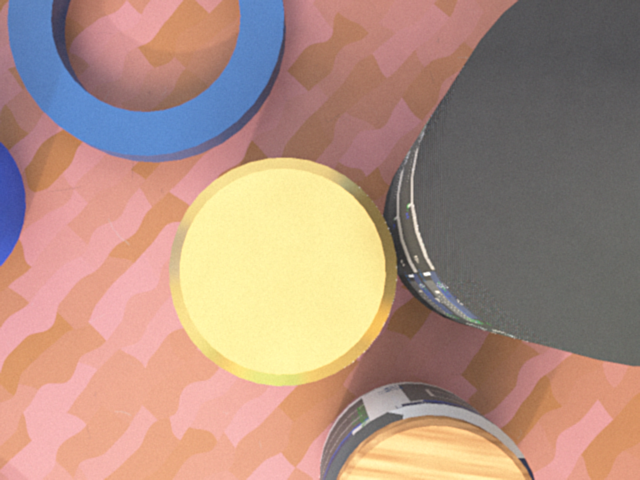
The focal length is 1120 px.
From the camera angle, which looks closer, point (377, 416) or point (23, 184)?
point (377, 416)

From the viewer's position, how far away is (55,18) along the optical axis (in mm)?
456

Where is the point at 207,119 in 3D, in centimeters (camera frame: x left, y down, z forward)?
(4.5, -4.8, 44.7)

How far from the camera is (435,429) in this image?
35.4cm

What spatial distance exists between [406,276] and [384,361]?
0.056 metres

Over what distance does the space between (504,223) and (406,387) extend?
0.223m

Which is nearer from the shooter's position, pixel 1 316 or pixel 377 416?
pixel 377 416

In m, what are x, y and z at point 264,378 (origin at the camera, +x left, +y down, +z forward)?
(0.018, 0.044, 0.359)

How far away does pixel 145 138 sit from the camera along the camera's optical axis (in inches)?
17.59

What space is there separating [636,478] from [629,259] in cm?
28.9

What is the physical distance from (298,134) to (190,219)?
12.1 cm

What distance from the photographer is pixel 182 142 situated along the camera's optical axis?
1.466ft

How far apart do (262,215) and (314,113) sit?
122 mm

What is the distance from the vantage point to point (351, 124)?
0.471 m

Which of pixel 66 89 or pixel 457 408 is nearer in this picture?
pixel 457 408

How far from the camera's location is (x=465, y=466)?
0.354 metres

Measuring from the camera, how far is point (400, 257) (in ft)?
1.342

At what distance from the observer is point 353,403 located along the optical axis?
1.494ft

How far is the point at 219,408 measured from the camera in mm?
466

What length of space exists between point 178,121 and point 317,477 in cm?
15.7

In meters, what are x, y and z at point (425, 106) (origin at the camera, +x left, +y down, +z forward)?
(-0.044, -0.056, 0.471)
